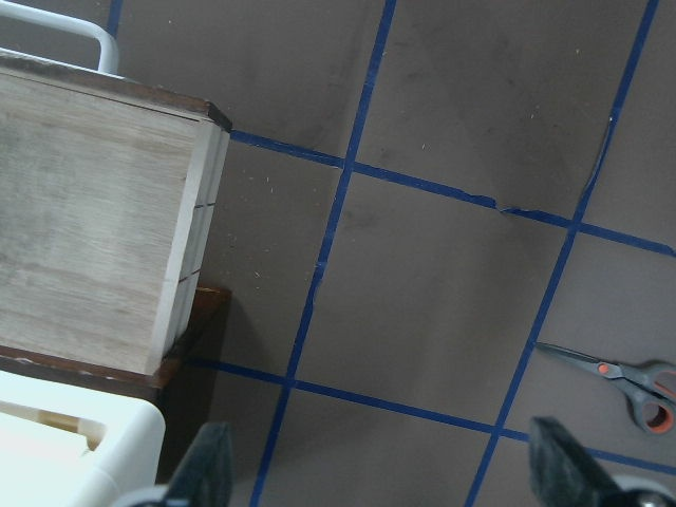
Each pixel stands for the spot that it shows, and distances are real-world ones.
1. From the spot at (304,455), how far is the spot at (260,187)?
29.8 cm.
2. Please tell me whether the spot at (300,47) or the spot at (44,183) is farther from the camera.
The spot at (300,47).
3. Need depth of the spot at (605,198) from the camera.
49.0 cm.
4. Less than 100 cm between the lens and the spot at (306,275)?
Yes.
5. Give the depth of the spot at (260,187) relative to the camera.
48.2 cm.
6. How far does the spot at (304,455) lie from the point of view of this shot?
54.4 cm.
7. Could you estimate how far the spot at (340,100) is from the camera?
46.6 cm.
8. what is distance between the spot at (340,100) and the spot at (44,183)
26.0 cm.
